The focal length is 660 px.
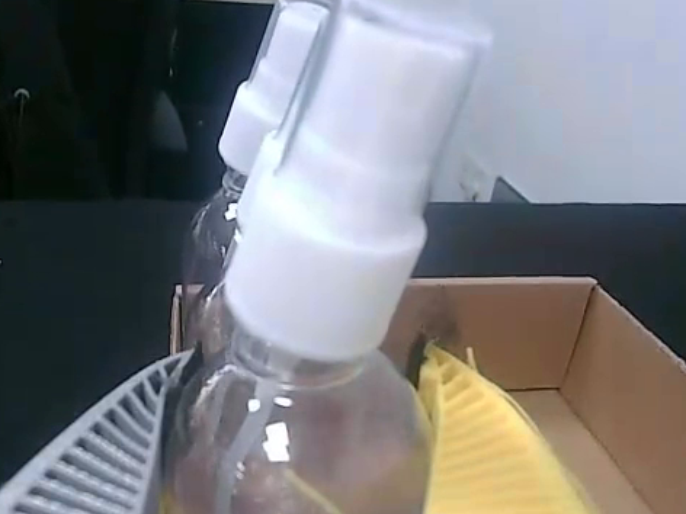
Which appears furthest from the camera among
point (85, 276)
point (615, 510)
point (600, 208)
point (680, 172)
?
point (680, 172)

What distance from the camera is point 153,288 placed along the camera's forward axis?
340 millimetres

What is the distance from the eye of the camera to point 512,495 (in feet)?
0.298

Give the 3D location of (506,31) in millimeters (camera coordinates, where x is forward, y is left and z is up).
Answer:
(1372, -331, 460)

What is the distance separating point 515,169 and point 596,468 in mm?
1151

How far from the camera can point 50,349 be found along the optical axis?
0.946 feet

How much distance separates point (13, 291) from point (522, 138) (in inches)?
45.85

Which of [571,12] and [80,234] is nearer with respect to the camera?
[80,234]

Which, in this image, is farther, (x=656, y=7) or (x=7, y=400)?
(x=656, y=7)

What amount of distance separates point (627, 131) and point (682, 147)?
0.114m

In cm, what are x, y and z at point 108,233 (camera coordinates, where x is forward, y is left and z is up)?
(38.4, 13.9, 1.4)

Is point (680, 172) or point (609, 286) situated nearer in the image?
point (609, 286)

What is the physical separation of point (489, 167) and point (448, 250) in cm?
108.3

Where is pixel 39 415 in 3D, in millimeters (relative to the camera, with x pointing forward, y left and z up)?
(253, 118, -62)

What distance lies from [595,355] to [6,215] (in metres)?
0.331

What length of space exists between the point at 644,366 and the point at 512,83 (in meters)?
1.206

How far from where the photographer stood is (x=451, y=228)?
0.442m

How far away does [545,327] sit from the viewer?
0.906ft

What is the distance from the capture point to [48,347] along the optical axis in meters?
0.288

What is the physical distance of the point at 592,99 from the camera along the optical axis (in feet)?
3.758

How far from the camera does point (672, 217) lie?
500 millimetres

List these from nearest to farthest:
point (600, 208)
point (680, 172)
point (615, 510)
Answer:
point (615, 510), point (600, 208), point (680, 172)

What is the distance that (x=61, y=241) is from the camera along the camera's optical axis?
370mm
